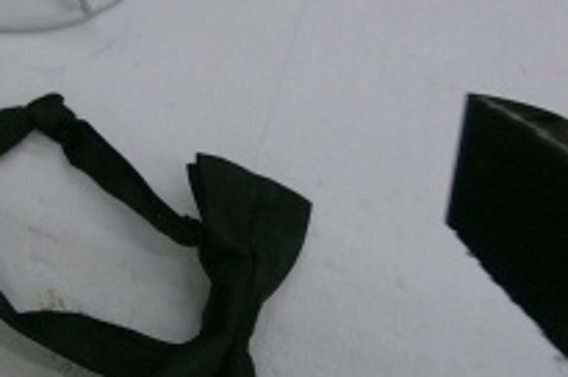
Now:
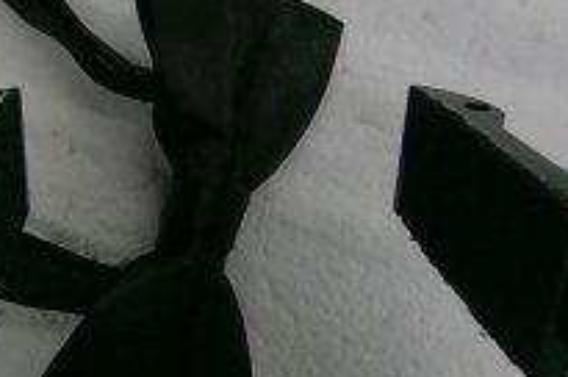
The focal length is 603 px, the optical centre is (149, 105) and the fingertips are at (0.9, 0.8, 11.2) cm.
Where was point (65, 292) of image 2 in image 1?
[130, 364]
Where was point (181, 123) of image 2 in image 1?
[218, 249]
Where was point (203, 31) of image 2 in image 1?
[232, 193]
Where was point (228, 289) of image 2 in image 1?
[251, 365]
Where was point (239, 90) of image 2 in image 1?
[252, 231]
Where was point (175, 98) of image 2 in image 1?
[215, 233]
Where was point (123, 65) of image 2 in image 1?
[178, 214]
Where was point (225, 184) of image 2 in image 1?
[249, 289]
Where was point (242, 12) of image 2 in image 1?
[252, 187]
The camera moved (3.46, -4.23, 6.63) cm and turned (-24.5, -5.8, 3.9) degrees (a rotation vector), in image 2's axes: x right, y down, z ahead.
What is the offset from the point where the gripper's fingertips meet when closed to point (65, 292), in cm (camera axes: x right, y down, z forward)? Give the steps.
Same point in image 1: (130, 364)
Lens distortion: small
With the camera's turn undone = (130, 364) rotated by (24.5, 5.8, -3.9) degrees = (199, 91)
Disparity in y = 91 − 292 = -201 px
Pixels from centre = 91 − 105 = -14 px
Depth = (focal length × move down − pixels from centre × move ahead) / disparity = (603 × (-4.23) − (-14) × 6.63) / (-201) = (-2550.69 − (-92.82)) / (-201) = -2457.87 / (-201) = 12.2 cm
Right of the camera = (x − centre x) × depth / focal length = (65 − 149) × 12.2 / 603 = -1.7 cm
Down from the camera = (y − centre y) × depth / focal length = (292 − 105) × 12.2 / 603 = 3.8 cm
From the fingertips = (right, down, depth) − fingertips = (-1.7, 3.8, 12.2) − (0.9, 0.8, 11.2) = (-2.6, 3.0, 1.0) cm
Is that point where the fingertips would close? no
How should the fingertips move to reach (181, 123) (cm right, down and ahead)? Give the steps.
Same point in image 1: (218, 249)
Lens distortion: small
With the camera's turn undone = (218, 249) rotated by (24.5, 5.8, -3.9) degrees = (282, -20)
Disparity in y = -20 − 123 = -143 px
Pixels from centre = -20 − 105 = -125 px
Depth = (focal length × move down − pixels from centre × move ahead) / disparity = (603 × (-4.23) − (-125) × 6.63) / (-143) = (-2550.69 − (-828.75)) / (-143) = -1721.94 / (-143) = 12.0 cm
Right of the camera = (x − centre x) × depth / focal length = (181 − 149) × 12.0 / 603 = 0.6 cm
Down from the camera = (y − centre y) × depth / focal length = (123 − 105) × 12.0 / 603 = 0.4 cm
From the fingertips = (right, down, depth) − fingertips = (0.6, 0.4, 12.0) − (0.9, 0.8, 11.2) = (-0.3, -0.4, 0.8) cm
Is that point where the fingertips would close? maybe
